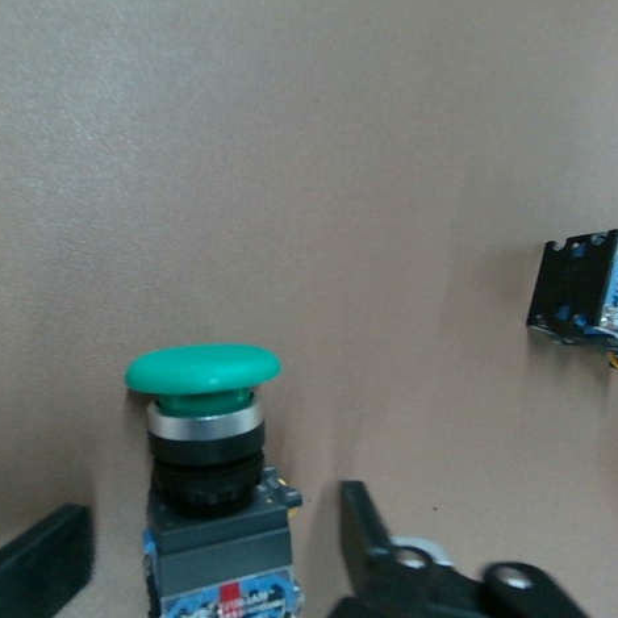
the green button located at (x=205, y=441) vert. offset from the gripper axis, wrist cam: up: 1.4 inches
